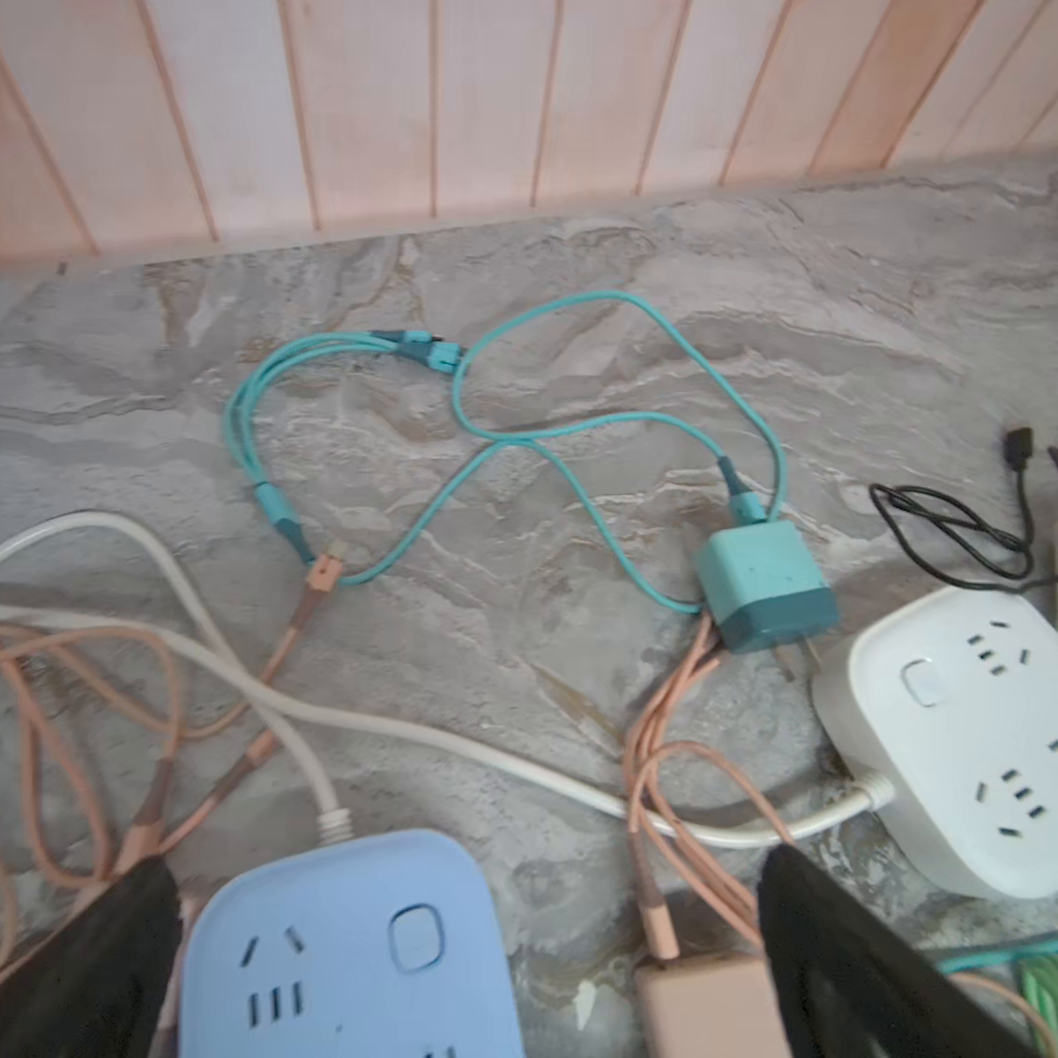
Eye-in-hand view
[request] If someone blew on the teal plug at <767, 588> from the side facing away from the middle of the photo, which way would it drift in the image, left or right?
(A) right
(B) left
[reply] (B)
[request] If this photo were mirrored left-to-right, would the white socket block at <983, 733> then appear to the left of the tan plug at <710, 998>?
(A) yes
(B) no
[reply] (A)
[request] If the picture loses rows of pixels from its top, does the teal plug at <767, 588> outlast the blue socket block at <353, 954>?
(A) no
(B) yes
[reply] (A)
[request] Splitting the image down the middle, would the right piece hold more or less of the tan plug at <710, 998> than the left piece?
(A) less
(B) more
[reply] (B)
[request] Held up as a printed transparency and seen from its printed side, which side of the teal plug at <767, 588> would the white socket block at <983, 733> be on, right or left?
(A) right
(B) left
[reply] (A)
